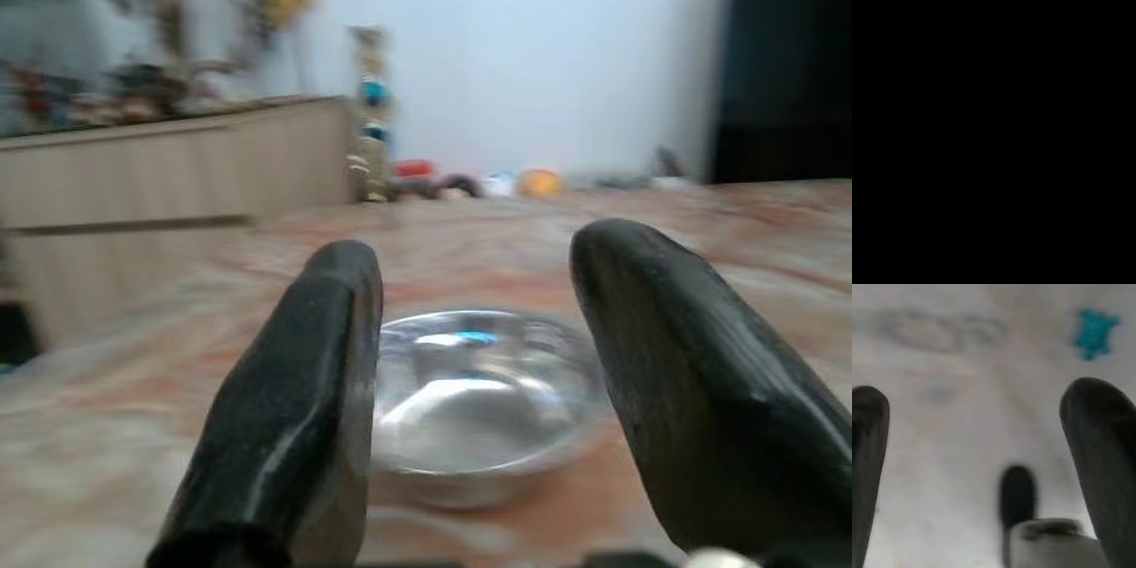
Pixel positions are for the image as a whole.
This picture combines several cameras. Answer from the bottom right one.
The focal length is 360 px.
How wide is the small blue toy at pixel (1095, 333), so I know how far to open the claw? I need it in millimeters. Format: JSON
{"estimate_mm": 63}

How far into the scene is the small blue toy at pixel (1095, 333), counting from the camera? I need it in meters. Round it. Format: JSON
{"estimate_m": 0.65}

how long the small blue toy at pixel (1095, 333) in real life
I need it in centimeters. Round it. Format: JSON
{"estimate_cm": 9}

